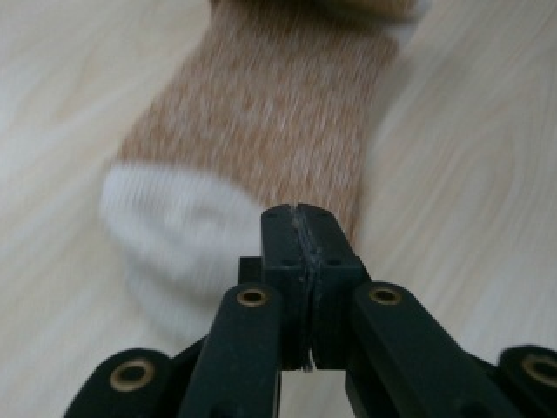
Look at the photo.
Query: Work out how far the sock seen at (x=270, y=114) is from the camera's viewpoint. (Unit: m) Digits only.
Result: 0.18
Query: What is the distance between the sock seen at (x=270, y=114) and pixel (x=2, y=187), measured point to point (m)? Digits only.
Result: 0.13
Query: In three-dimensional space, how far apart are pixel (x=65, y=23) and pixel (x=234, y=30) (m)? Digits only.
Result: 0.10
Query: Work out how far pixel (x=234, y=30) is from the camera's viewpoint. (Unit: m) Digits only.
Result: 0.21
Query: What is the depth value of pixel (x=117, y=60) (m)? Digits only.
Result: 0.20
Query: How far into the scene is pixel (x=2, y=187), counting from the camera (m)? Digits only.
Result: 0.16
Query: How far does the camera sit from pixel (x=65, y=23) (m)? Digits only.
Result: 0.21
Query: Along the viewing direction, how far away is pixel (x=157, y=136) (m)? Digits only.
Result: 0.17
